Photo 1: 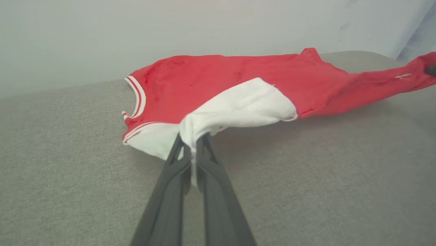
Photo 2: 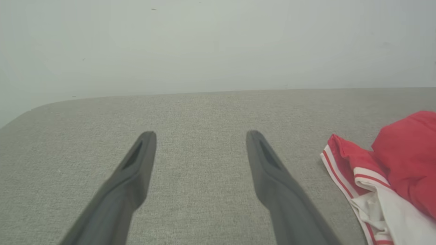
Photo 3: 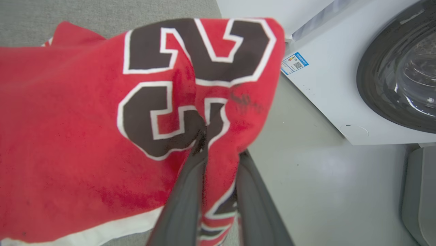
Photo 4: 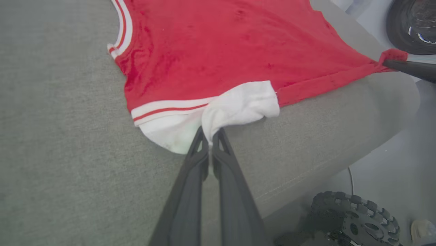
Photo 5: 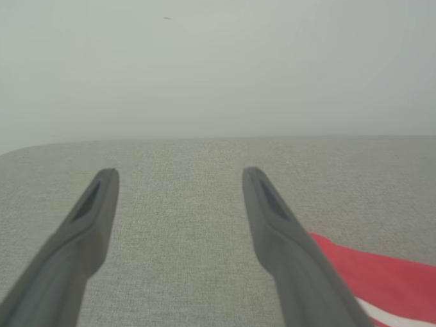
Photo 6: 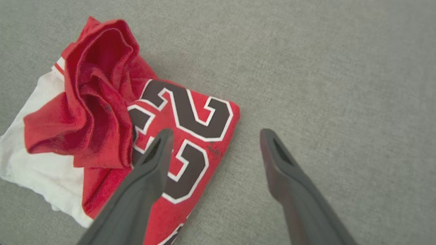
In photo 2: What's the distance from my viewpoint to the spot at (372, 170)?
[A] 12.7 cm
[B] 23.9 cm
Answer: [B] 23.9 cm
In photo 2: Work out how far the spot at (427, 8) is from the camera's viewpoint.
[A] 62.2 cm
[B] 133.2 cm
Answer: [A] 62.2 cm
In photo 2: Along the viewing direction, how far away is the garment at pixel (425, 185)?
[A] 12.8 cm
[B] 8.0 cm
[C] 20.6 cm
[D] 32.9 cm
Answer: [C] 20.6 cm
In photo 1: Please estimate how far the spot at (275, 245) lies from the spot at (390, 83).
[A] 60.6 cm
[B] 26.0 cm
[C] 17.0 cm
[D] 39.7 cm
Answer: [B] 26.0 cm
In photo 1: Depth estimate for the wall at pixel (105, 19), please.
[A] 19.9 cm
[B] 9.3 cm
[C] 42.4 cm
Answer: [C] 42.4 cm
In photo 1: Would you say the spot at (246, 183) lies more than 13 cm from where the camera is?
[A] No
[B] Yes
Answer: [B] Yes
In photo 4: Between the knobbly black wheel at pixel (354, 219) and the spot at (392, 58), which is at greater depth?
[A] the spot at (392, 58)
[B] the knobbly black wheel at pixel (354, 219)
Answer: [B] the knobbly black wheel at pixel (354, 219)
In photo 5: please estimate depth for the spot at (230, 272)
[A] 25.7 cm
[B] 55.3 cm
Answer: [A] 25.7 cm
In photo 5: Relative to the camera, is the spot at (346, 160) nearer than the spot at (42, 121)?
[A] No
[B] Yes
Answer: [B] Yes
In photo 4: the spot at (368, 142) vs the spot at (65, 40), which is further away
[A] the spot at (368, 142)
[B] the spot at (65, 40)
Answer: [A] the spot at (368, 142)
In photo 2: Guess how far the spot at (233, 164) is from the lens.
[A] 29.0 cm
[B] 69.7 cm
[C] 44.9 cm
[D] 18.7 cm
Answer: [A] 29.0 cm
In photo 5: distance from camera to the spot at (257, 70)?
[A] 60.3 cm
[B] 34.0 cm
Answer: [A] 60.3 cm
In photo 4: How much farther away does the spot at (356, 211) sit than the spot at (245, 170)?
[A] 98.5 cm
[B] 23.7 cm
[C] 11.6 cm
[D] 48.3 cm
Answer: [B] 23.7 cm
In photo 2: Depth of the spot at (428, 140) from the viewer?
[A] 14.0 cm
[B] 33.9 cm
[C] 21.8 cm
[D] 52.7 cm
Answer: [C] 21.8 cm
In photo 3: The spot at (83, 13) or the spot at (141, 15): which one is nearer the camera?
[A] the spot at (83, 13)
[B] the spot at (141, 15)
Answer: [A] the spot at (83, 13)
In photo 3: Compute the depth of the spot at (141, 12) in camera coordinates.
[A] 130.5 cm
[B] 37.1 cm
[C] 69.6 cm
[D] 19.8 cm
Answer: [D] 19.8 cm
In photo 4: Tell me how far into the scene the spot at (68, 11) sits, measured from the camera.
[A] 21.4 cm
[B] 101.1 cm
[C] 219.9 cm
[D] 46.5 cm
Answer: [A] 21.4 cm
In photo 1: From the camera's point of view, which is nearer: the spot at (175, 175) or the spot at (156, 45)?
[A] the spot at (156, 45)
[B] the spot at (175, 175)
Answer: [B] the spot at (175, 175)
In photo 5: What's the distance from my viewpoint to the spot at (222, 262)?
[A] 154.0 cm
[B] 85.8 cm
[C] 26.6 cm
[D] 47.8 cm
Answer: [C] 26.6 cm
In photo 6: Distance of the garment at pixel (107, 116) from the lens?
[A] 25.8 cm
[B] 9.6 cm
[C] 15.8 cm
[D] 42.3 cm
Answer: [C] 15.8 cm
